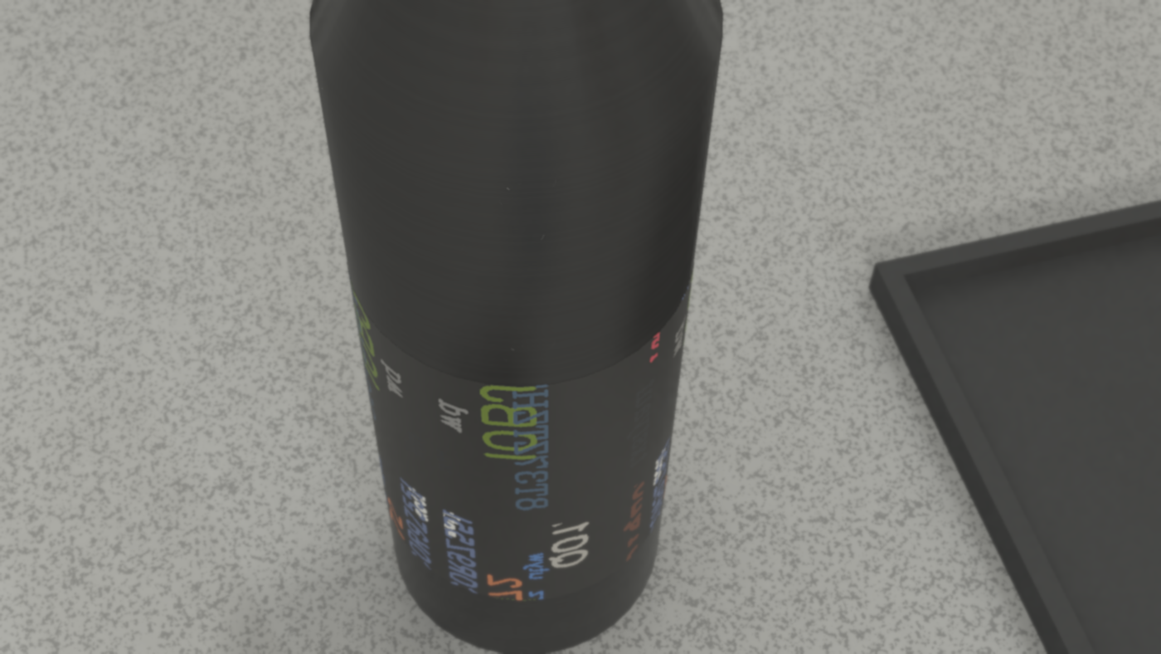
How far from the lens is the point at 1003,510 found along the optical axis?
1.683ft

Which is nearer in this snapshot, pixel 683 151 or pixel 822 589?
pixel 683 151

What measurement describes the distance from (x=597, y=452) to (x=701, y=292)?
0.19m

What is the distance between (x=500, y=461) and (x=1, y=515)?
21.4 cm

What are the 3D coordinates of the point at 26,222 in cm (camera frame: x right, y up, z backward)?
(-21.0, 4.0, -59.5)

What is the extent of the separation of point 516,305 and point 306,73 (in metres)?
0.33

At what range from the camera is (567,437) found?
1.288ft

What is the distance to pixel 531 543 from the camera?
0.43 metres

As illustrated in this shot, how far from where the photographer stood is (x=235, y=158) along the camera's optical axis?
61.5cm

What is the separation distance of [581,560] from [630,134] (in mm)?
175

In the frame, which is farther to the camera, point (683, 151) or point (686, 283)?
point (686, 283)

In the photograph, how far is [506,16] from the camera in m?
0.29

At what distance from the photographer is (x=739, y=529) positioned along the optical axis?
52.4cm

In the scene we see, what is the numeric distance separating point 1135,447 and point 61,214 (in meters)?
0.40

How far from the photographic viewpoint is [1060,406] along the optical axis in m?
0.55

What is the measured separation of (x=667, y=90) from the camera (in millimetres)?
313

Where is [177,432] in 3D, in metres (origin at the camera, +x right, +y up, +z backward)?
(-0.139, -0.037, -0.542)

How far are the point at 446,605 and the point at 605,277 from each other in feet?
0.58

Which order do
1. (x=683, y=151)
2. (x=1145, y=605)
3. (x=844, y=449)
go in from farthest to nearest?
1. (x=844, y=449)
2. (x=1145, y=605)
3. (x=683, y=151)

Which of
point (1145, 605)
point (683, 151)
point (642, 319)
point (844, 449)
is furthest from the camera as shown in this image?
point (844, 449)

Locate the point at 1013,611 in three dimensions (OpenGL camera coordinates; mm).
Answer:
(141, -92, -508)

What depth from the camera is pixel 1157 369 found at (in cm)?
56.1

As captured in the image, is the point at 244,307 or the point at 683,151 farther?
the point at 244,307
